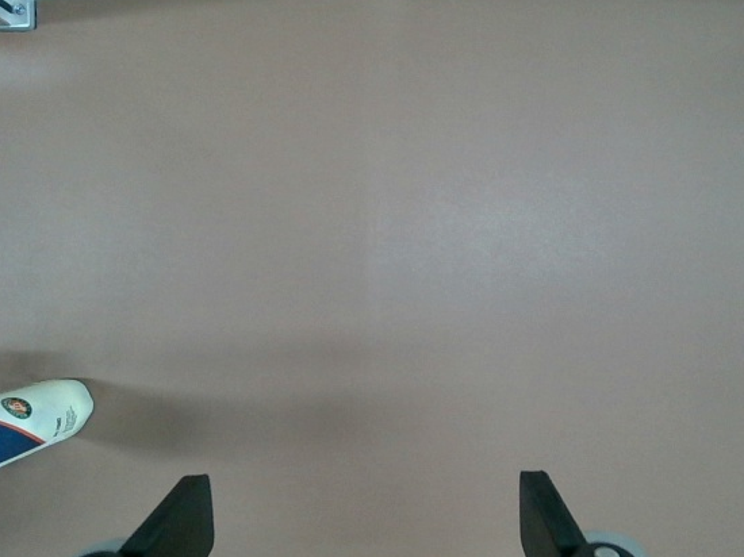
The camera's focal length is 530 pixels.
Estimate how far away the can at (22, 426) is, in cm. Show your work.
Real span ≈ 6.5 cm
Endpoints: (7, 392), (34, 451)
Apparent span = √((34 − 7)² + (451 − 392)²) = 65 px
Depth = focal length × real span / apparent span = 530 × 6.5 / 65 = 53.0 cm
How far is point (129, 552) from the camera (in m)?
0.114
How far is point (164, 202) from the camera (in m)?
0.635
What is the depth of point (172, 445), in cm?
64.4
